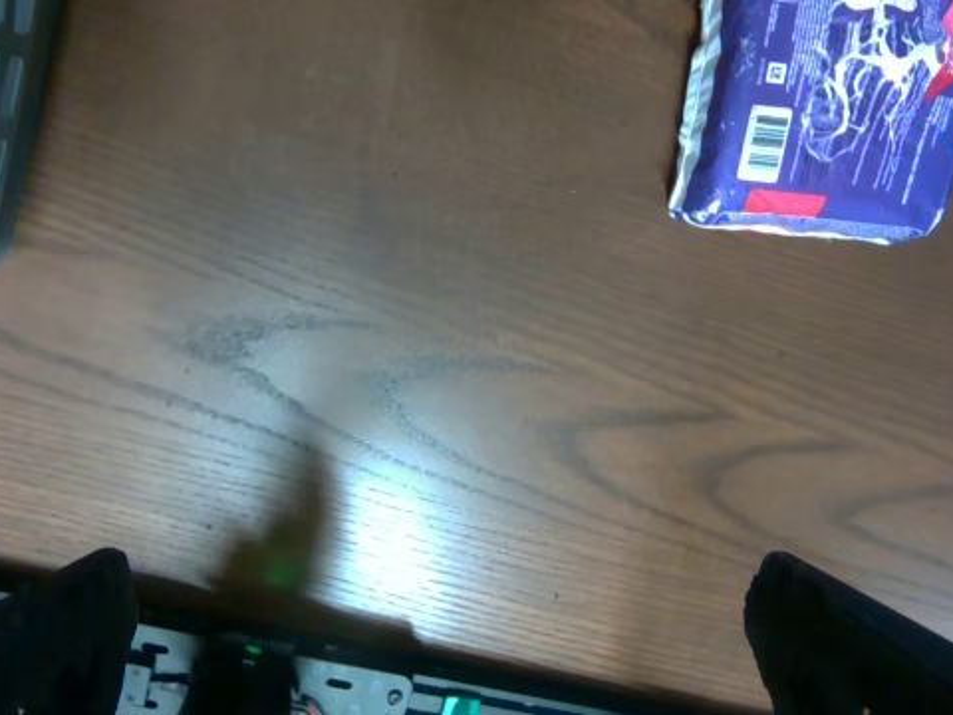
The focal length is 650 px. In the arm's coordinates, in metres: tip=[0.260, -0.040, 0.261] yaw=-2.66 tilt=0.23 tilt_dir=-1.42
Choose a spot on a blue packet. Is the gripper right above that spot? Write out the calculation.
Blue packet: at (832, 98)
Spot straight below the gripper: (398, 303)
Gap right in the picture ≈ 0.203 m
Gap up in the picture ≈ 0.106 m
Picture right, in the arm's axes = (cos(yaw), sin(yaw)) = (cos(-2.66), sin(-2.66)) = (-0.886, -0.463)
Picture up, in the arm's axes = (-sin(yaw), cos(yaw)) = (0.463, -0.886)
Move = gap right × picture right + gap up × picture up = 0.203 × (-0.886, -0.463) + 0.106 × (0.463, -0.886) = (-0.131, -0.188) m
Goal = tip + move = (0.260, -0.040) + (-0.131, -0.188) = (0.129, -0.228) m
Distance to move = √((-0.131)² + (-0.188)²) = 0.229 m
Lined up (within 0.02 m)? 0.229 ≥ 0.02, so no
